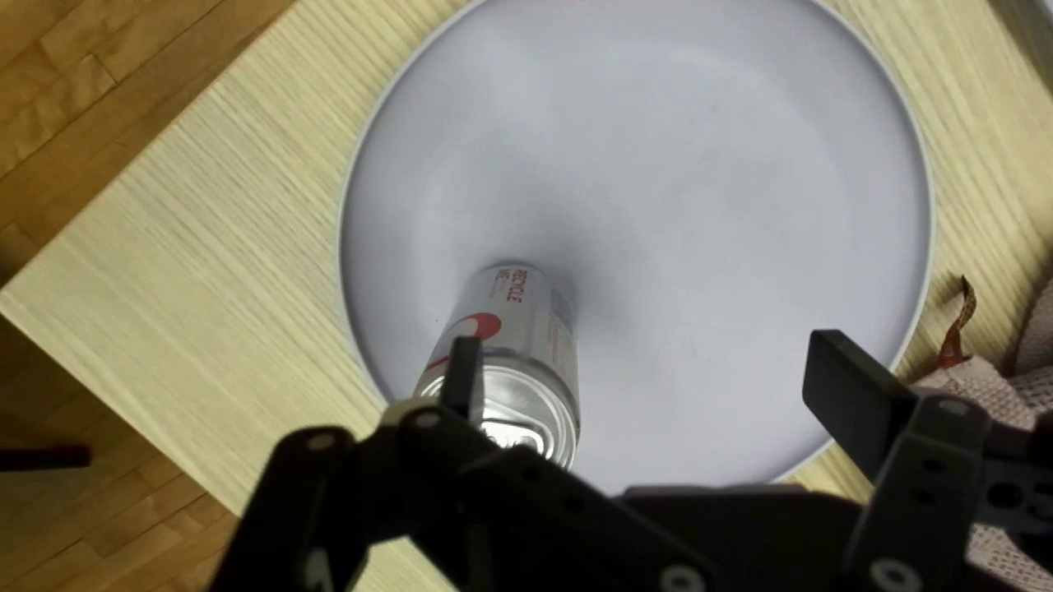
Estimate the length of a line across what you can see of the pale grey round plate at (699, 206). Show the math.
Actual span ≈ 26.2 cm
Edges: (339, 245), (930, 245)
Span in pixels = 930 - 339 = 591 px
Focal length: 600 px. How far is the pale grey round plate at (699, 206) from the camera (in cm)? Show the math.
Depth = focal length * actual span / span in pixels = 600 * 26.2 / 591 = 26.6 cm
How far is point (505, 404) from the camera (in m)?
0.186
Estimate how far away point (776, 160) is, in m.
0.266
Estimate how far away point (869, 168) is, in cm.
26.3
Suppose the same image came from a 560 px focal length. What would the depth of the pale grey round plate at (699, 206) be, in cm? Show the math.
Depth = focal length * actual span / span in pixels = 560 * 26.2 / 591 = 24.8 cm
